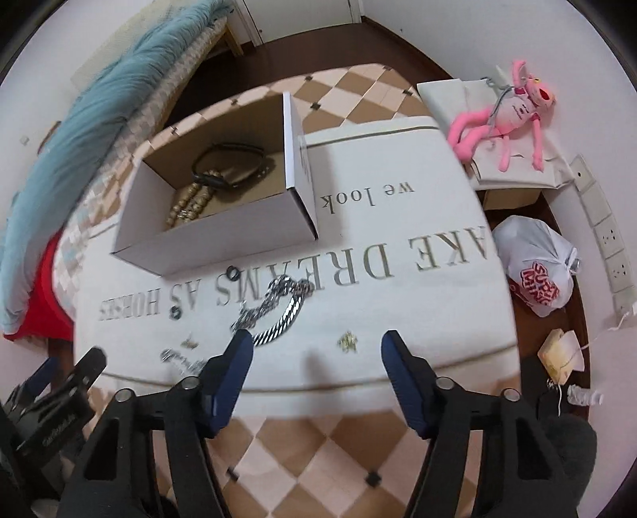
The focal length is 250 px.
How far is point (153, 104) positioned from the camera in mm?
466

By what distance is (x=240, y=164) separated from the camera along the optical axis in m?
0.245

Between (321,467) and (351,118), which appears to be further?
(351,118)

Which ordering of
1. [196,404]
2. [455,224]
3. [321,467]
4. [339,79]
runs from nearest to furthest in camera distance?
1. [196,404]
2. [321,467]
3. [455,224]
4. [339,79]

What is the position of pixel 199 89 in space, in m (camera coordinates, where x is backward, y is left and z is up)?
(-1.244, 0.835, 1.303)

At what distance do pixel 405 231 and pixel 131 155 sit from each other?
50.9 centimetres

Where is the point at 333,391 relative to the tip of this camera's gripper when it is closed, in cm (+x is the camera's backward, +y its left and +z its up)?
(-3.3, -1.1, -4.9)

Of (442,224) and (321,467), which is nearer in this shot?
(321,467)

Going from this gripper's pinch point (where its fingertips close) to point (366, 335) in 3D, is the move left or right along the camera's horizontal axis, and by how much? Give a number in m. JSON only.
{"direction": "right", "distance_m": 0.034}

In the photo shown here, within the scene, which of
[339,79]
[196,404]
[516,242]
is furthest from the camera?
[516,242]

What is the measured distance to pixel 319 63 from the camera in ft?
3.368

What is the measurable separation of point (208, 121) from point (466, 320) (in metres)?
0.279

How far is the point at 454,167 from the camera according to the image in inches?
7.60

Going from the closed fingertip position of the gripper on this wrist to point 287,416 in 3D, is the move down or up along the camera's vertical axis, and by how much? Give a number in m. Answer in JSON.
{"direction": "down", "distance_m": 0.073}

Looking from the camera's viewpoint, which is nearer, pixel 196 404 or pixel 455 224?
pixel 196 404

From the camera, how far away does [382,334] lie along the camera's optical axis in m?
0.167

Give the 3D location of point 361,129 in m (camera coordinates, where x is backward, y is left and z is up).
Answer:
(-0.228, -0.048, 0.151)

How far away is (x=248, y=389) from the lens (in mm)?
175

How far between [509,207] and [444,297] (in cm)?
59.3

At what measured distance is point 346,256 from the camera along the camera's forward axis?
189 mm

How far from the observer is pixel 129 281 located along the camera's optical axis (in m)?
0.241

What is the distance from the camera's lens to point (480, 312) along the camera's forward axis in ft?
0.505

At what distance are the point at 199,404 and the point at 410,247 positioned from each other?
6.78 inches

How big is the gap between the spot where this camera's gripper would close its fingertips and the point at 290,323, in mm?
59

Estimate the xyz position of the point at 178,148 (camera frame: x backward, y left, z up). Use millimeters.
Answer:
(-204, 144, 128)

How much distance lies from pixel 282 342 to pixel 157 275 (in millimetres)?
164

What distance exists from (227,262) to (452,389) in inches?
7.82
